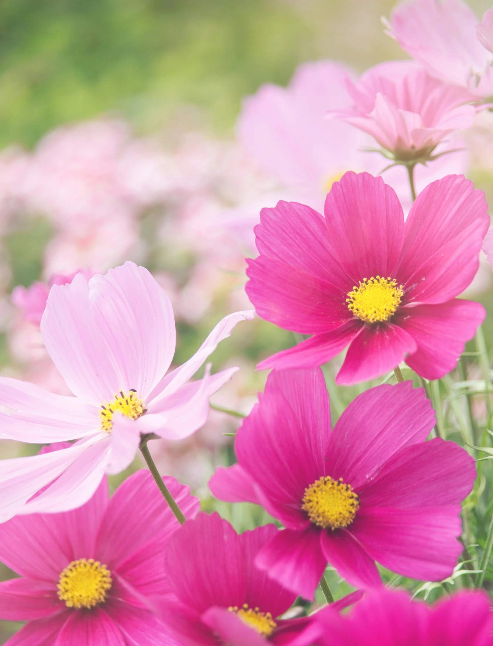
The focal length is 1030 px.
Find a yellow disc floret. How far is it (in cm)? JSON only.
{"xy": [374, 299], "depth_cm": 31.4}
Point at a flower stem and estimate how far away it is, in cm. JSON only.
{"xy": [161, 483], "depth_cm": 28.5}
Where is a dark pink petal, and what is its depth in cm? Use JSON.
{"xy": [287, 440], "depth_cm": 28.8}
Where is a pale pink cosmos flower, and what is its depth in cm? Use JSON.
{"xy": [406, 108], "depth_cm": 36.6}
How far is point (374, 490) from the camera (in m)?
0.294
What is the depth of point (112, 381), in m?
0.330
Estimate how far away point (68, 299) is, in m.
0.324
